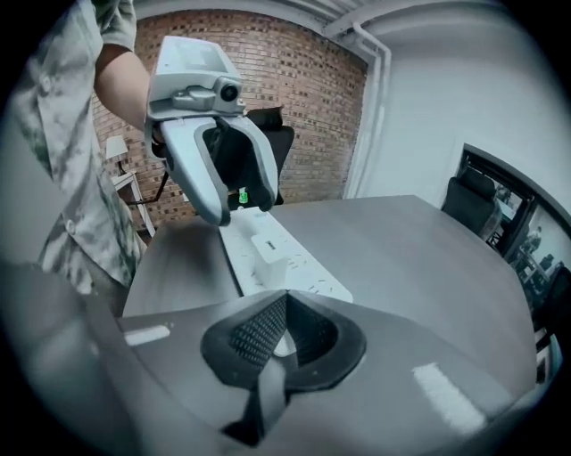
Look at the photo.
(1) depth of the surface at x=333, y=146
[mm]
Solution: 1524mm or so.
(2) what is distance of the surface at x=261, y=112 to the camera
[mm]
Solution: Somewhere near 793mm.
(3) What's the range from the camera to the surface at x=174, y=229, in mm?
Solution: 201mm, roughly.
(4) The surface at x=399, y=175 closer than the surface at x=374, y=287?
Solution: No
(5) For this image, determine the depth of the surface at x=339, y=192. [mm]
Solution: About 1992mm from the camera.
